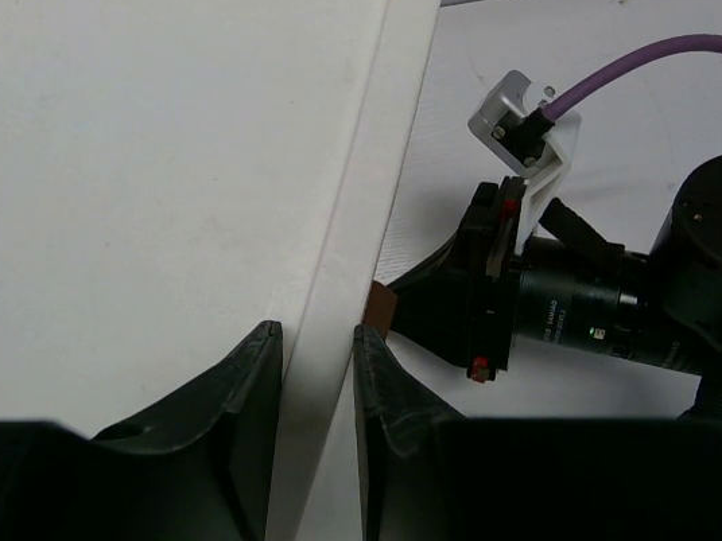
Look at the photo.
Along the camera's viewing axis, the spot at 212,233 is 0.15 m out.
Along the camera's viewing axis, the spot at 454,369 is 0.38 m out.
Along the camera's viewing axis, the spot at 69,100 is 0.16 m out.
Along the camera's viewing axis, the spot at 668,30 is 0.43 m out.
Along the camera's viewing axis, the spot at 416,117 is 0.41 m out.
Along the camera's viewing axis, the spot at 4,74 is 0.16 m out.
Relative to the camera, the spot at 189,210 sits at a depth of 0.15 m.
The segment joining the spot at 4,74 and the spot at 189,210 has a length of 0.08 m.
